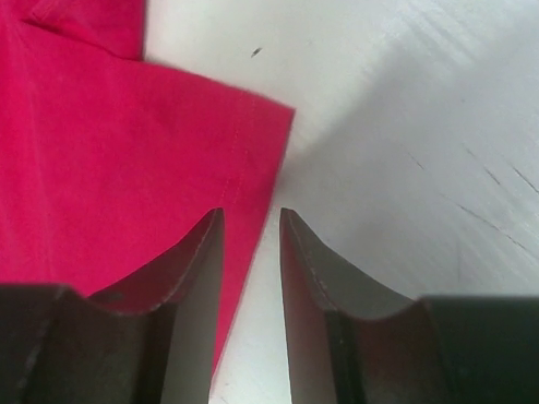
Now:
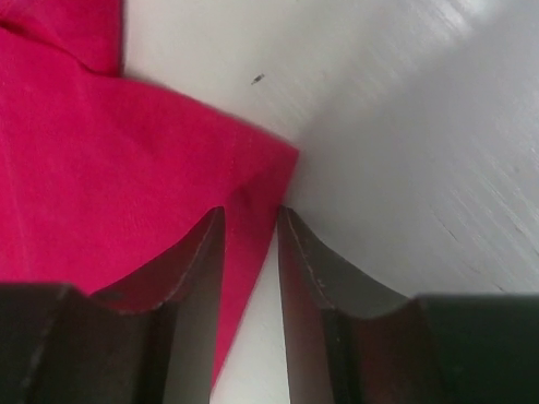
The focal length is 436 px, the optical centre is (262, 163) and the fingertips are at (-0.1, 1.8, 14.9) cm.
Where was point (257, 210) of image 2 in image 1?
[260, 168]
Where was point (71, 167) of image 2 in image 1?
[96, 147]
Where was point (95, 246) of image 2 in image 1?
[113, 224]
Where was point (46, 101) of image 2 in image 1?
[76, 88]
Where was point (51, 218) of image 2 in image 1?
[75, 198]
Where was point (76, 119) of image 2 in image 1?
[103, 102]
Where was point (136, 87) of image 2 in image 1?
[157, 70]
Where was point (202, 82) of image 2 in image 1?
[210, 59]
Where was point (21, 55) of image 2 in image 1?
[57, 50]
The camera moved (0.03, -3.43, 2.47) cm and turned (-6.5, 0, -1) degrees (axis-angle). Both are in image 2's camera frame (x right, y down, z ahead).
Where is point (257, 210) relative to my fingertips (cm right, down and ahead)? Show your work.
Match in image 1: (260, 168)
Lens distortion: small
Without the rotation = (260, 168) rotated by (6.5, 0, 1) degrees = (260, 118)
Shift in y = 118 - 210 = -92 px
Pixels from centre = 118 - 163 = -45 px
Depth = (focal length × move down - pixels from centre × move ahead) / shift = (436 × (-3.43) - (-45) × 2.47) / (-92) = (-1495.48 - (-111.15)) / (-92) = -1384.33 / (-92) = 15.0 cm
Right of the camera = (x - centre x) × depth / focal length = (257 - 262) × 15.0 / 436 = -0.2 cm
Down from the camera = (y - centre y) × depth / focal length = (210 - 163) × 15.0 / 436 = 1.6 cm
From the fingertips = (right, down, depth) - fingertips = (-0.2, 1.6, 15.0) - (-0.1, 1.8, 14.9) = (-0.1, -0.2, 0.1) cm
Between the fingers? yes
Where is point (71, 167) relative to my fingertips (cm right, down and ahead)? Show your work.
Match in image 1: (96, 147)
Lens distortion: small
Without the rotation = (96, 147) rotated by (6.5, 0, 1) degrees = (95, 94)
Shift in y = 94 - 167 = -73 px
Pixels from centre = 94 - 163 = -69 px
Depth = (focal length × move down - pixels from centre × move ahead) / shift = (436 × (-3.43) - (-69) × 2.47) / (-73) = (-1495.48 - (-170.43)) / (-73) = -1325.05 / (-73) = 18.2 cm
Right of the camera = (x - centre x) × depth / focal length = (71 - 262) × 18.2 / 436 = -8.0 cm
Down from the camera = (y - centre y) × depth / focal length = (167 - 163) × 18.2 / 436 = 0.2 cm
From the fingertips = (right, down, depth) - fingertips = (-8.0, 0.2, 18.2) - (-0.1, 1.8, 14.9) = (-7.9, -1.6, 3.3) cm
Between the fingers? no
